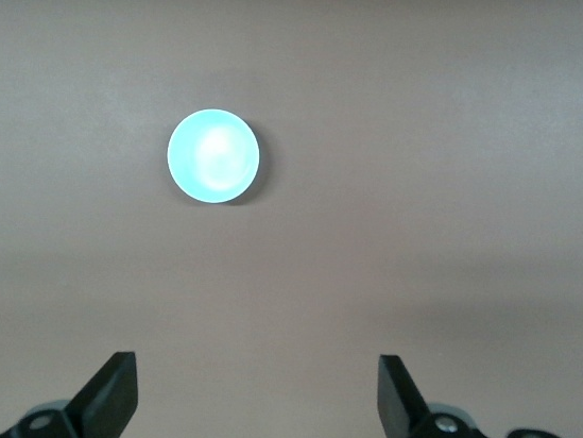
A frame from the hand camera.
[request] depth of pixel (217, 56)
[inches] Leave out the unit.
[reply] 21.8
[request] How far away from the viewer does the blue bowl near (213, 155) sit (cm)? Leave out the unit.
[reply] 56.1
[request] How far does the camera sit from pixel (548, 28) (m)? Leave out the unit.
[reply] 0.533
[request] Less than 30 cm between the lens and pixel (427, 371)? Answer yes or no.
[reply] No.
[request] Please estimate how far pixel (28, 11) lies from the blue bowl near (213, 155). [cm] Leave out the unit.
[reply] 32.7
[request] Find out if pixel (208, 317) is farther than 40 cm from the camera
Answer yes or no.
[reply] Yes.
